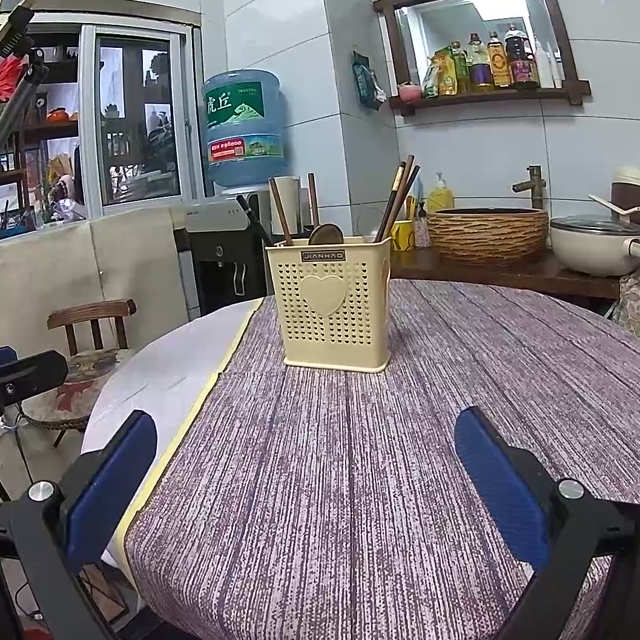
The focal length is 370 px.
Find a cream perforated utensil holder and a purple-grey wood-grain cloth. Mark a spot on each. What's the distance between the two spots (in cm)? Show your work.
Cream perforated utensil holder: at (329, 289), depth ≈ 42.5 cm
Purple-grey wood-grain cloth: at (315, 527), depth ≈ 22.2 cm
Difference across the image ≈ 17.1 cm
Depth difference = 42.5 - 22.2 = 20.3 cm
Distance = √(difference across the image² + depth difference²) = √(17.1² + 20.3²) = 26.5 cm
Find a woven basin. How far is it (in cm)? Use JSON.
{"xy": [463, 234], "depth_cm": 90.8}
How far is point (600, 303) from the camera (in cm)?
70.0
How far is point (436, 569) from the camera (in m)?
0.17
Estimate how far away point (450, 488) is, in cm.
23.7
